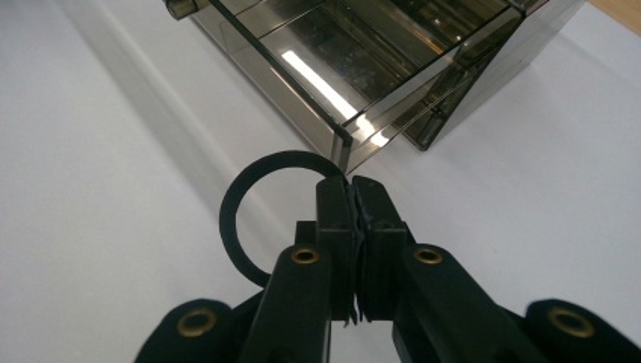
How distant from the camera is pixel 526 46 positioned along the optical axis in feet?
0.584

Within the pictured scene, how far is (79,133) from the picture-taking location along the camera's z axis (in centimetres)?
19.9

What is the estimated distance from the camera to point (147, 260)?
0.171 m

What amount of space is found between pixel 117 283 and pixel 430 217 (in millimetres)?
174

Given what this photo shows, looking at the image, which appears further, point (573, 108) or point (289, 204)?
point (573, 108)

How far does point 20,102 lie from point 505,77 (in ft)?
1.021

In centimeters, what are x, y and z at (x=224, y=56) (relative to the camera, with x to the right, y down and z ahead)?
(-6.8, -9.0, 23.5)

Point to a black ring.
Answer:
(250, 197)

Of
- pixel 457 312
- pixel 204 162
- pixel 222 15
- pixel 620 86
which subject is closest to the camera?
pixel 457 312

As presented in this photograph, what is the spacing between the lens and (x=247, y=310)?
0.065 metres

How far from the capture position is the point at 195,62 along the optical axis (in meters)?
0.231

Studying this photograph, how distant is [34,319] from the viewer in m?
0.156

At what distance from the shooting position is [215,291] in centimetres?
16.8

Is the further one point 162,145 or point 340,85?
point 340,85

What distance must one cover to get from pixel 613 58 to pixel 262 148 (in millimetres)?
293

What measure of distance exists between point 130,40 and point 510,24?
240 mm

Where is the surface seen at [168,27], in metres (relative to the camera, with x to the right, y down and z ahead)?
(-0.112, -0.115, 0.242)

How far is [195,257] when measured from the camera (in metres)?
0.174
